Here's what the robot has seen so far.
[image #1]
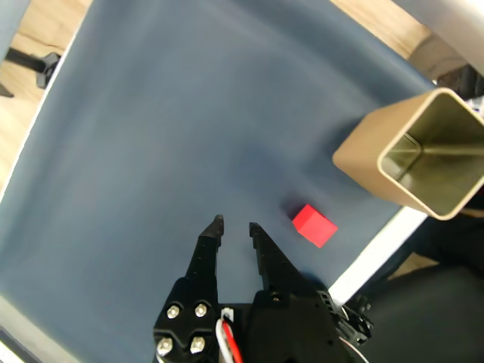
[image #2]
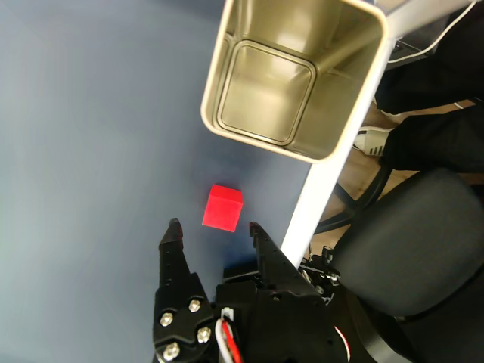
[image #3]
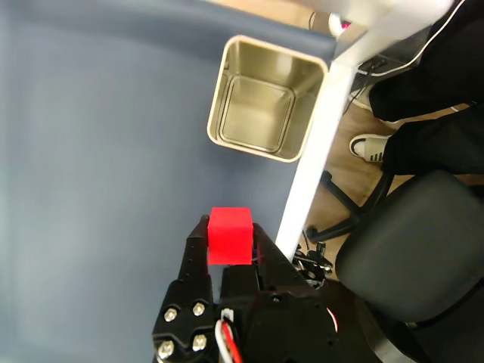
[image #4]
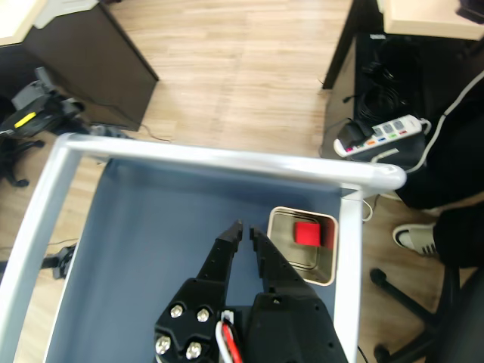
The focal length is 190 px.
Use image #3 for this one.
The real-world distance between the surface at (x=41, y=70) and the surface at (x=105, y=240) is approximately 0.216 m.
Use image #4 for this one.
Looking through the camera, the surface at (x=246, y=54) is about 1.197 m away.
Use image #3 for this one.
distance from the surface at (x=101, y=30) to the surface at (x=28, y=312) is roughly 0.398 m
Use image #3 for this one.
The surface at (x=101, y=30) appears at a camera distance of 0.199 m.
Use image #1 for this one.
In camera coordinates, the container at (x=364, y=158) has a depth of 0.156 m.
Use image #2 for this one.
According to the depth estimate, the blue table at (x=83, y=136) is 0.187 m from the camera.
